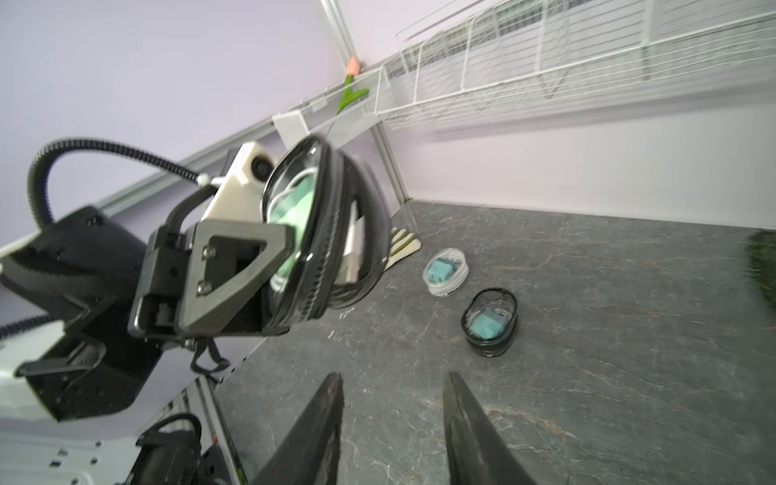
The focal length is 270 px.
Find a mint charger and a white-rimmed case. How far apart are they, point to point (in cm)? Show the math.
Mint charger: at (293, 209), depth ≈ 15.0 cm
White-rimmed case: at (445, 273), depth ≈ 54.4 cm
Offset across the image ≈ 18.6 cm
Depth offset = 54.4 - 15.0 = 39.4 cm
Distance = √(offset across the image² + depth offset²) = √(18.6² + 39.4²) = 43.6 cm
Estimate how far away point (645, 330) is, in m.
0.364
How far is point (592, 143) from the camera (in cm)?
50.3
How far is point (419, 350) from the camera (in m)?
0.471
